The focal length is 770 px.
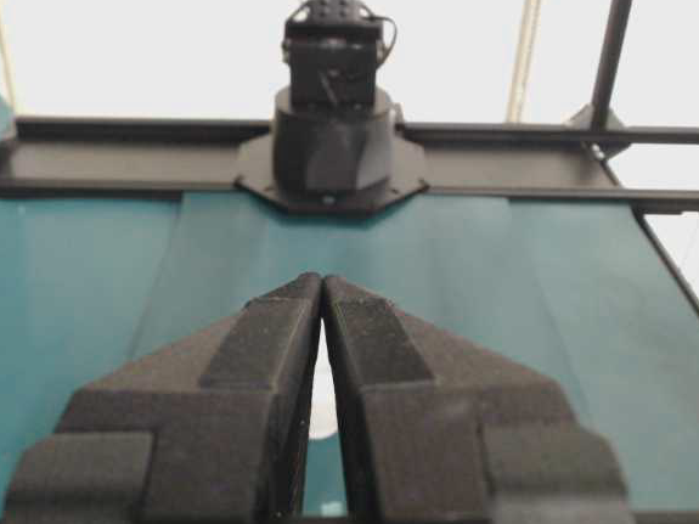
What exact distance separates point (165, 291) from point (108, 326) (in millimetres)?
53

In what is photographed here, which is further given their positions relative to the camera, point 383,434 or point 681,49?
point 681,49

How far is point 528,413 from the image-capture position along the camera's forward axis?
0.091m

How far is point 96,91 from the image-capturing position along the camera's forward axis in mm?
1058

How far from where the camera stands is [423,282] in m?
0.616

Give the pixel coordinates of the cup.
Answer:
(320,404)

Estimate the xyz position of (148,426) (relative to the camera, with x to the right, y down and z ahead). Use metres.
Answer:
(-0.023, 0.019, 0.088)

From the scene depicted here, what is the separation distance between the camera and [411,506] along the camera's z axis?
0.275ft

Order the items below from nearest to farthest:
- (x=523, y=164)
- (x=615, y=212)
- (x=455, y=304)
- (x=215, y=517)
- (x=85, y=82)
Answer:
(x=215, y=517), (x=455, y=304), (x=615, y=212), (x=523, y=164), (x=85, y=82)

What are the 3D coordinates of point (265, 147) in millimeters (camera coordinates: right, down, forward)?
(-87, -119, 801)

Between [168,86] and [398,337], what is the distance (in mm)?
1014

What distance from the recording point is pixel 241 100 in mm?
1084

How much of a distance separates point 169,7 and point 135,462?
100.9 centimetres

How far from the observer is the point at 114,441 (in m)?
0.083

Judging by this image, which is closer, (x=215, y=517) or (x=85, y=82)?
(x=215, y=517)

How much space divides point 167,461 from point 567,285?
577 millimetres

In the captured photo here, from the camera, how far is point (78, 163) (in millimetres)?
787

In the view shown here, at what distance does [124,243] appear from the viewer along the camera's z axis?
2.173ft

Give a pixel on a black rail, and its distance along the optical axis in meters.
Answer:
[117,168], 0.778 meters
